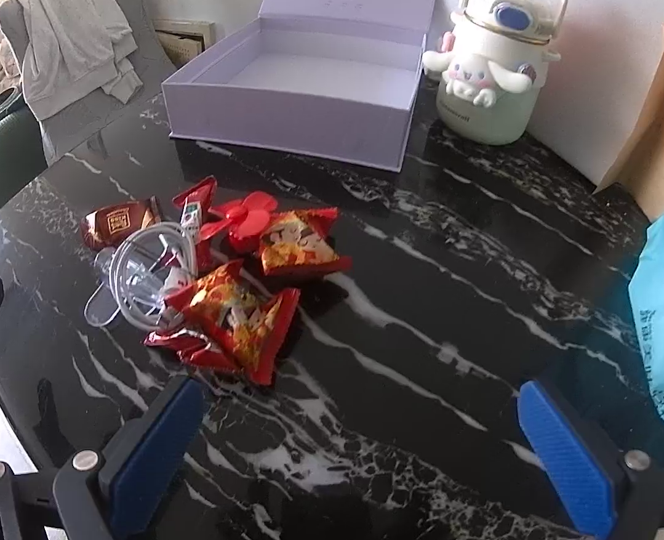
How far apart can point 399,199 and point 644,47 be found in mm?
293

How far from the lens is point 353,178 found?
0.301 metres

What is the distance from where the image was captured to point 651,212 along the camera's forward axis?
11.21 inches

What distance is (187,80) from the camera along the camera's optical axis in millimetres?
323

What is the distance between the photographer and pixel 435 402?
19.1 centimetres

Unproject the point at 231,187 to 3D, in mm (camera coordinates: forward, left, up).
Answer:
(291, 81, 65)

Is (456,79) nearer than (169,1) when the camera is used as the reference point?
Yes

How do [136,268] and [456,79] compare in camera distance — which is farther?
[456,79]

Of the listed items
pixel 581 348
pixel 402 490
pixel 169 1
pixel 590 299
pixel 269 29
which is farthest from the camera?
pixel 169 1

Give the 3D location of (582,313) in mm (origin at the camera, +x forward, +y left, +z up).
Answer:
(225, -177, -32)

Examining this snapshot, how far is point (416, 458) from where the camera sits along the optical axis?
6.81 inches

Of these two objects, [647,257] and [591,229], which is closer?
[647,257]

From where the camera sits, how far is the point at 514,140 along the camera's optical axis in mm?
327

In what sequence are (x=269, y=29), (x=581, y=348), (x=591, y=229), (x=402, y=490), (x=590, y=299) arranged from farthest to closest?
(x=269, y=29), (x=591, y=229), (x=590, y=299), (x=581, y=348), (x=402, y=490)

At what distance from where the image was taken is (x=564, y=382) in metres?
0.196

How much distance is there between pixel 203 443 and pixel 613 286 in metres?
0.309

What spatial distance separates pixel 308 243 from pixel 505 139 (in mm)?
233

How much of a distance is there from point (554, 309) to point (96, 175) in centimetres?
40.3

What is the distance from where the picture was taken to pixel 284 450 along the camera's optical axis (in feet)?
0.575

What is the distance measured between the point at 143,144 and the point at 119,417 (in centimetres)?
26.5

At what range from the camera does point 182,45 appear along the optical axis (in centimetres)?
92.9

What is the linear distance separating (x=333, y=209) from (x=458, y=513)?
0.664 ft

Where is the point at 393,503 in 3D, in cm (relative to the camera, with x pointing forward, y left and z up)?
(15.9, -2.8, -11.5)
